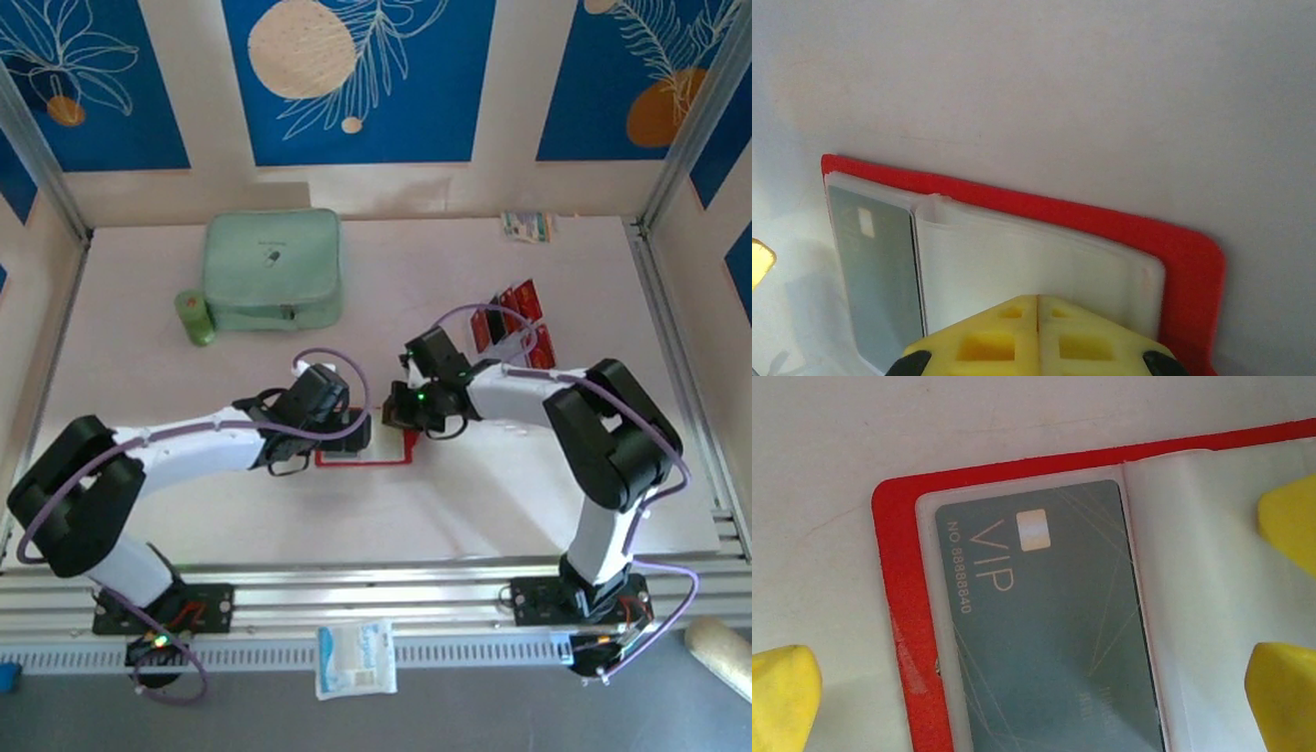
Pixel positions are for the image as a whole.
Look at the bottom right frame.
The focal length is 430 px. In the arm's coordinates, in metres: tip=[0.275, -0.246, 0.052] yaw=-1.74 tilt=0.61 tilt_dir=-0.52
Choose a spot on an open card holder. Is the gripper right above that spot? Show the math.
Open card holder: pixel (897, 572)
Spot straight below the gripper: (1007, 641)
Offset right in the picture ~ -0.031 m
Offset up in the picture ~ 0.019 m
Picture right, in the arm's axes = (cos(yaw), sin(yaw)) = (cos(-1.74), sin(-1.74)) = (-0.168, -0.986)
Picture up, in the arm's axes = (-sin(yaw), cos(yaw)) = (0.986, -0.168)
Move = offset right * picture right + offset up * picture up = -0.031 * (-0.168, -0.986) + 0.019 * (0.986, -0.168) = (0.024, 0.027) m
New position = tip + move = (0.275, -0.246) + (0.024, 0.027) = (0.299, -0.219) m
Length of the move = sqrt(0.024**2 + 0.027**2) = 0.036 m
Lined up (within 0.02 m)? 0.036 >= 0.02, so no
